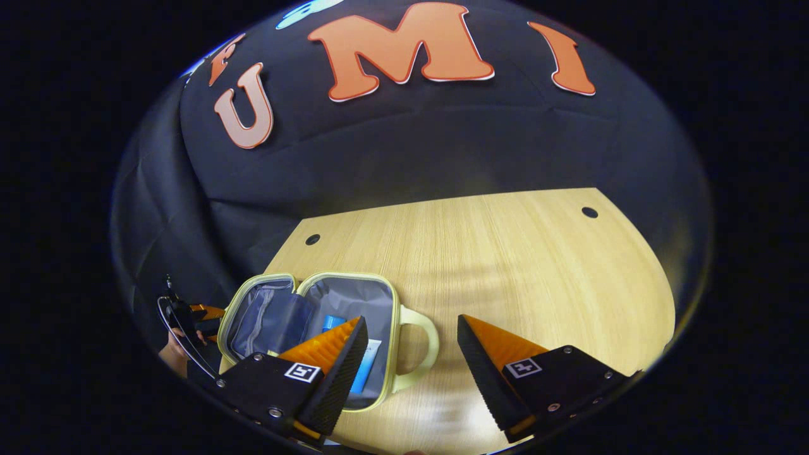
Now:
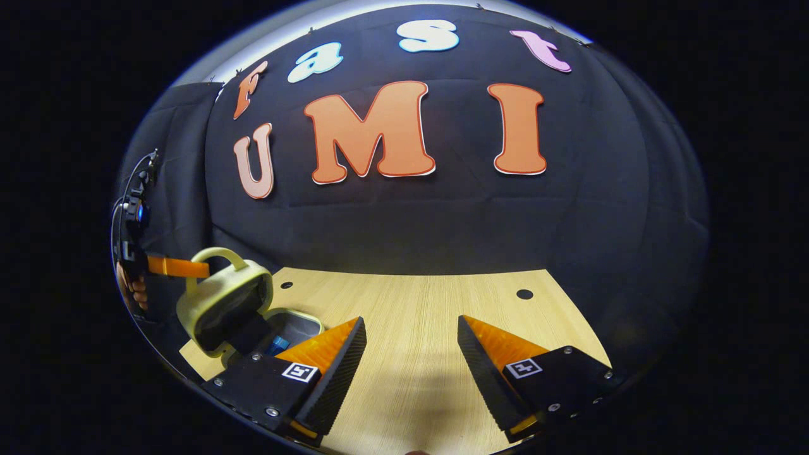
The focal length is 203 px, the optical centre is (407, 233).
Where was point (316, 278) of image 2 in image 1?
[346, 222]
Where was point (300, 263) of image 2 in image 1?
[323, 209]
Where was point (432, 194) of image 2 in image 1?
[492, 101]
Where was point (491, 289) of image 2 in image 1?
[556, 206]
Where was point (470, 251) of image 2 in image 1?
[531, 169]
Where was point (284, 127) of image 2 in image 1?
[281, 60]
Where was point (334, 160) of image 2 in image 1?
[359, 71]
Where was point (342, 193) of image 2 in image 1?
[373, 107]
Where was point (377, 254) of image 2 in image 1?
[424, 179]
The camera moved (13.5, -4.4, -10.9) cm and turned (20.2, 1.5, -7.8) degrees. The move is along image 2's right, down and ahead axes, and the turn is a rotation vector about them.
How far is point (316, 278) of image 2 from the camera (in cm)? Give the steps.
In image 1: (346, 222)
Lens distortion: too large to triangulate
Depth by eye ≈ 67.7 cm
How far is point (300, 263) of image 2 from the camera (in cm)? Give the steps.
In image 1: (323, 209)
Lens distortion: too large to triangulate
Depth by eye ≈ 71.1 cm
